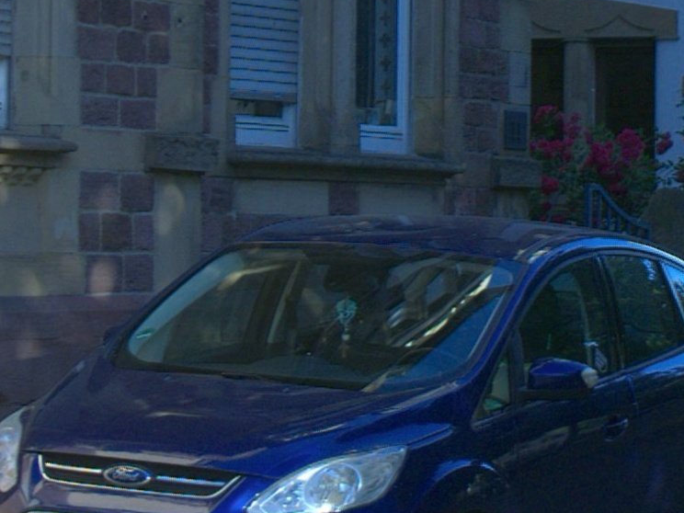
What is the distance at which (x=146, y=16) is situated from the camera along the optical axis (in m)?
15.2

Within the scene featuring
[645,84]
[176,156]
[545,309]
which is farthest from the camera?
[645,84]

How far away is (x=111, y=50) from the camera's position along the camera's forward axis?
49.2 feet

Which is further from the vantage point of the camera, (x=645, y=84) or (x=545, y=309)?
(x=645, y=84)

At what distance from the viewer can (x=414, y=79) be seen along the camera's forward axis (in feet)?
61.9

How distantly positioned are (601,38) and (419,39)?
6546mm

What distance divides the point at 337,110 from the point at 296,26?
55 centimetres

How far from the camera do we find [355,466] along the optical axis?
34.7 feet

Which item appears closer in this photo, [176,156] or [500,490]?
[500,490]

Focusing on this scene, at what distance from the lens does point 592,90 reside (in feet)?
82.3

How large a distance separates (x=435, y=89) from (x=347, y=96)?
1302 millimetres

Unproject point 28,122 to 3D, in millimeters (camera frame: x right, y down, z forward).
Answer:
(-1471, -626, 14765)

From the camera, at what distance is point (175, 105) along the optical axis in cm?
1545

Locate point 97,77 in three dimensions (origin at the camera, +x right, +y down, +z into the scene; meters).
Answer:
(-1.15, -0.84, 14.90)

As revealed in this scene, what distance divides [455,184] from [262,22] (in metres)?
2.03

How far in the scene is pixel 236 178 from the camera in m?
15.9

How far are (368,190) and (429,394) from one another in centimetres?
620

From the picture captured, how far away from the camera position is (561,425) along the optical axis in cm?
1129

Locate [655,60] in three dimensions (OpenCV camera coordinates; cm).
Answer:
(248, -154, 2503)

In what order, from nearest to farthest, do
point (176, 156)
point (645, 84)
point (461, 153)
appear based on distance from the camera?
point (176, 156)
point (461, 153)
point (645, 84)

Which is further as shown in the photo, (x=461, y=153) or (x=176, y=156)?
(x=461, y=153)

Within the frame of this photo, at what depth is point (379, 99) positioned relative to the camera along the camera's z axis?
58.1 feet

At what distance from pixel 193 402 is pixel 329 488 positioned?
2.80ft
